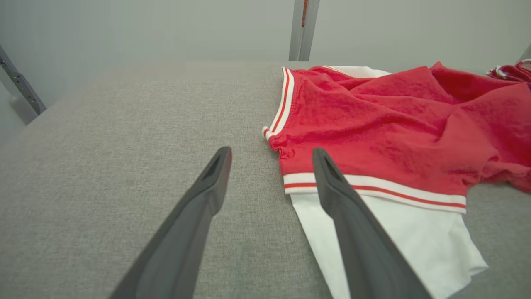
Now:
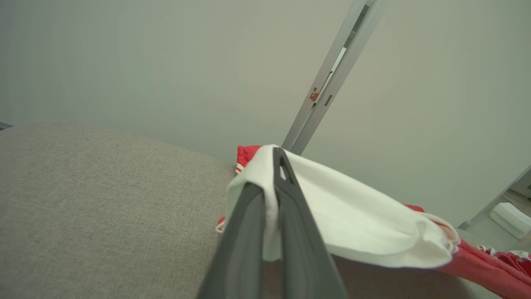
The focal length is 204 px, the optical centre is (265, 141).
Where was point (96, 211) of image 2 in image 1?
[164, 84]
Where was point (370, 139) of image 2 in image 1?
[372, 15]
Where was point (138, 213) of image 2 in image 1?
[188, 80]
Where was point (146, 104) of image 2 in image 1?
[168, 53]
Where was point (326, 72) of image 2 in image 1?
out of view
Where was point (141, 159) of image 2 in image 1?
[178, 64]
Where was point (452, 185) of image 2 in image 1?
[476, 39]
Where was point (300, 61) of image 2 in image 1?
out of view
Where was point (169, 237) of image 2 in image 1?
[210, 85]
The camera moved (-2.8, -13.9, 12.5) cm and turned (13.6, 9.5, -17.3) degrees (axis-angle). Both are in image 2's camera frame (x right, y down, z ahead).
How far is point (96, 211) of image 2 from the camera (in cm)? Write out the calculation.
In image 1: (164, 84)
Lens distortion: too large to triangulate
Depth by eye ≈ 19.1 cm
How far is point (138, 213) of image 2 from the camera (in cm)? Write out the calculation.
In image 1: (188, 80)
Lens distortion: small
Without the rotation = (188, 80) rotated by (-13.6, -9.5, 17.3) degrees = (168, 102)
Parallax in y = 102 - 213 = -111 px
Pixels from centre = 102 - 141 = -39 px
Depth = (focal length * move down - pixels from centre * move ahead) / parallax = (204 * (-13.9) - (-39) * 12.5) / (-111) = (-2835.6 - (-487.5)) / (-111) = -2348.1 / (-111) = 21.2 cm
